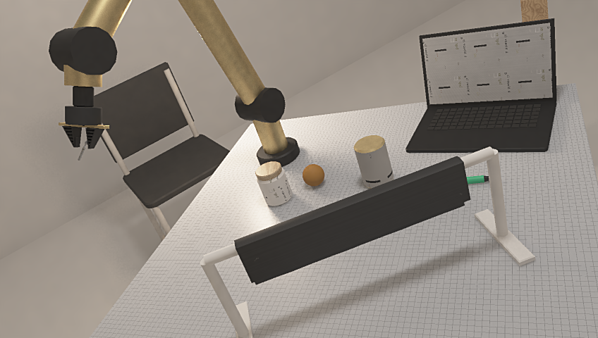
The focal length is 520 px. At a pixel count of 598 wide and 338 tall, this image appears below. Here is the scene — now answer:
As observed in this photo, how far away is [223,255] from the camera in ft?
2.806

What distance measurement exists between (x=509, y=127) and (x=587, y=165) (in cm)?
22.4

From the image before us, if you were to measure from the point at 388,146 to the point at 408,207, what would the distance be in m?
0.515

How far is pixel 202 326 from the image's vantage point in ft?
3.338

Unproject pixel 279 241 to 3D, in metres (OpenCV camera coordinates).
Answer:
(-0.032, 0.120, 0.860)

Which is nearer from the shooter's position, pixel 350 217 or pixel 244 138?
pixel 350 217

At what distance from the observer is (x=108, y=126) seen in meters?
1.063

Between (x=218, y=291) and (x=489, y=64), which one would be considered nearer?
(x=218, y=291)

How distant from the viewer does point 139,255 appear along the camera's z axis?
8.772 ft

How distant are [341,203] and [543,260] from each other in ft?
1.214

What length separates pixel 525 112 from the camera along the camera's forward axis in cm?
129.1

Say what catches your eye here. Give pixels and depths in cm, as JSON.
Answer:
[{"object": "ball", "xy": [313, 174], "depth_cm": 128.6}, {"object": "can", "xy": [373, 160], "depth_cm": 118.5}, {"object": "laptop", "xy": [488, 89], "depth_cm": 136.7}, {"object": "jar", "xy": [273, 184], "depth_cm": 125.8}]

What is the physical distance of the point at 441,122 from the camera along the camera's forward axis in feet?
4.510

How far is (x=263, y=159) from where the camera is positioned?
1458 millimetres

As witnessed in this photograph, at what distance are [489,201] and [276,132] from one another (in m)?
0.607

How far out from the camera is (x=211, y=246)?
1.236 meters

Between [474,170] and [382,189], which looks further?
[474,170]

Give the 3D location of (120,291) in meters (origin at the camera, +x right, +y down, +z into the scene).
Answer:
(-0.847, 0.585, 2.458)
